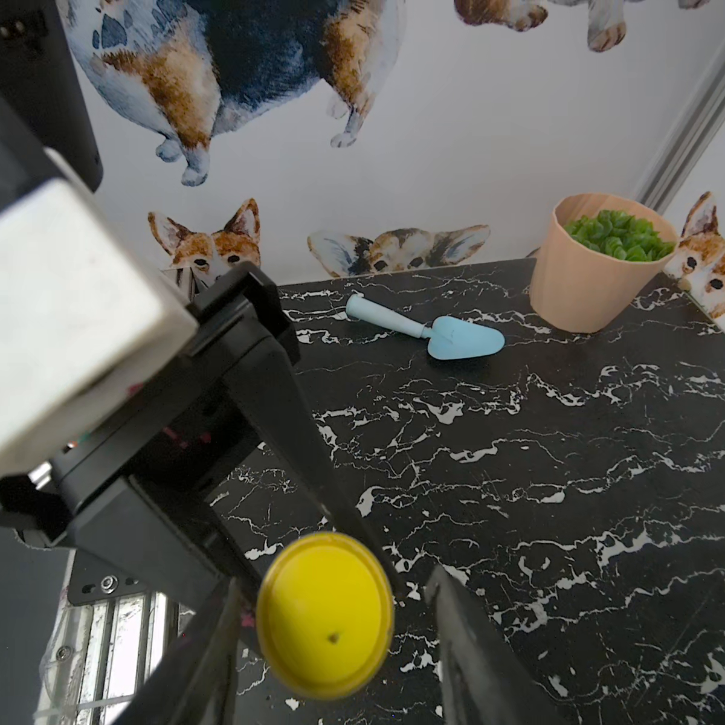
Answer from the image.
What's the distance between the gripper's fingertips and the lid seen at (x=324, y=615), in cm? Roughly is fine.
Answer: Distance is 1 cm.
